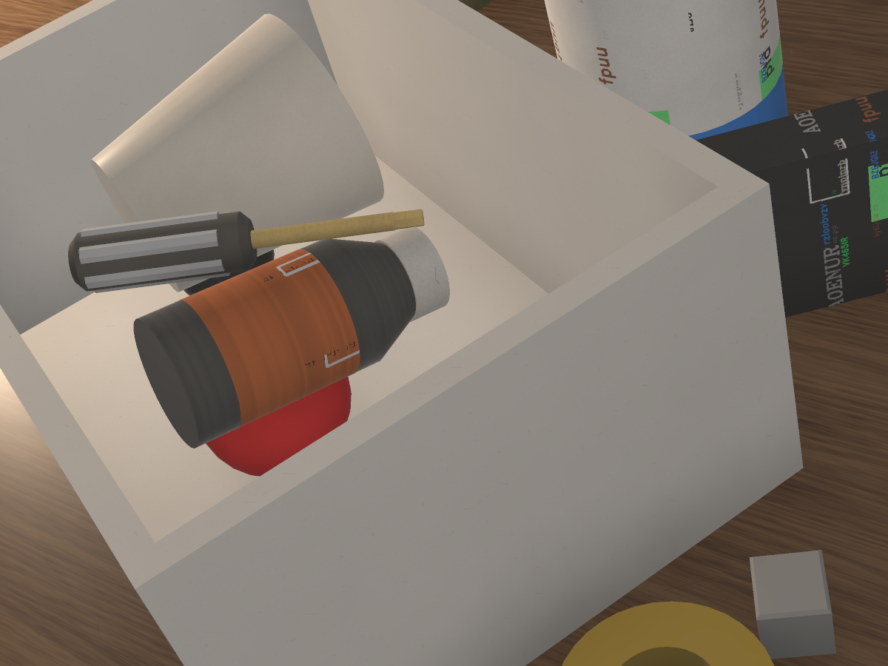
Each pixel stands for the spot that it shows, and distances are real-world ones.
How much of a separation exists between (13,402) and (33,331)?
41 mm

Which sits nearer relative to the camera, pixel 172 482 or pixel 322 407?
pixel 322 407

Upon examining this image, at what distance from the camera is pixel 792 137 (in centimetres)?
48.7

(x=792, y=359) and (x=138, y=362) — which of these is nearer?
(x=792, y=359)

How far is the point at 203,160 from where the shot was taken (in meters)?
0.52

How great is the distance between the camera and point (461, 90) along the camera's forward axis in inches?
20.75

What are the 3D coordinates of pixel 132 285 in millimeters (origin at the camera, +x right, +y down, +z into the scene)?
(-107, -16, 491)

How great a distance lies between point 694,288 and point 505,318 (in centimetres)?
16.6

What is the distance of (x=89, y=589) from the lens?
20.21 inches

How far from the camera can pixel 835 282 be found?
20.33 inches

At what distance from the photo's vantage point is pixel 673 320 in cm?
40.2

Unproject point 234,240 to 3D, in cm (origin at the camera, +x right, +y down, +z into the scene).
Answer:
(-7.0, -3.1, 48.0)

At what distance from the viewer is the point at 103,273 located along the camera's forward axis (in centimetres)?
48.3

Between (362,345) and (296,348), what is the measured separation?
0.02 m

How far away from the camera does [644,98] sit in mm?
544

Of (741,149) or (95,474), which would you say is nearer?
(95,474)

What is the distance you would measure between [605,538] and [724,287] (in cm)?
8.6
